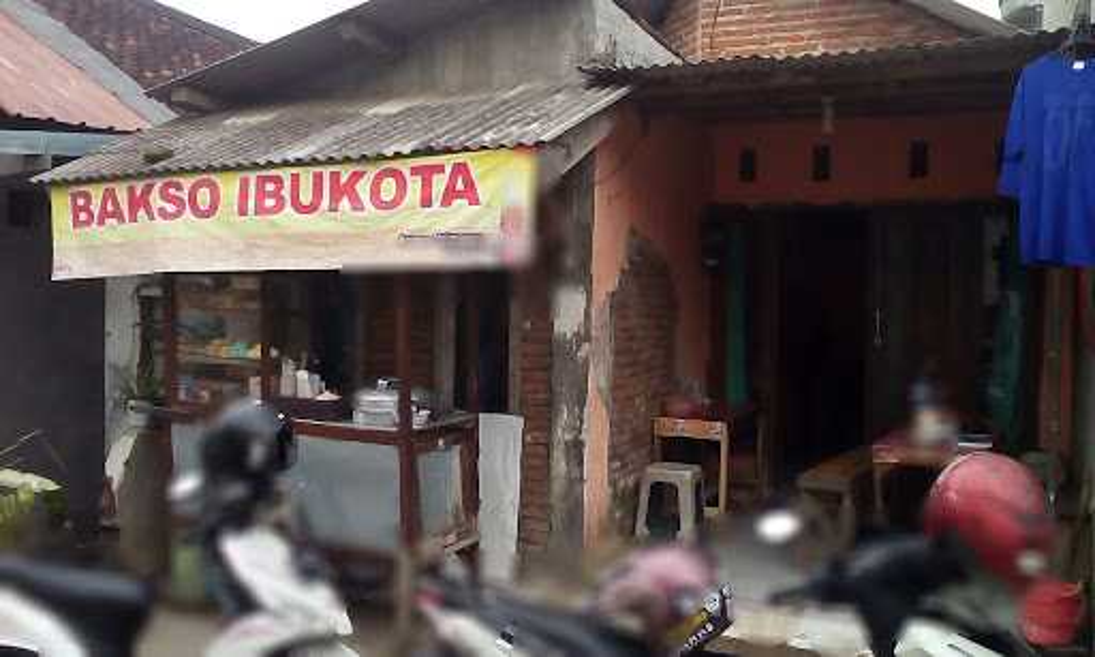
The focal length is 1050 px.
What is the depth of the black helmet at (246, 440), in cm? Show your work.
Edges: (198, 445), (294, 445)
True span ≈ 11.8 cm
Span in pixels = 294 - 198 = 96 px
Distance = focal length · true span / span in pixels = 1050 · 11.8 / 96 = 129.1 cm
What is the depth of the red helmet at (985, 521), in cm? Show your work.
Edges: (937, 477), (1053, 547)
True span ≈ 16.7 cm
Span in pixels = √((1053 - 937)² + (547 - 477)²) = 135 px
Distance = focal length · true span / span in pixels = 1050 · 16.7 / 135 = 129.9 cm
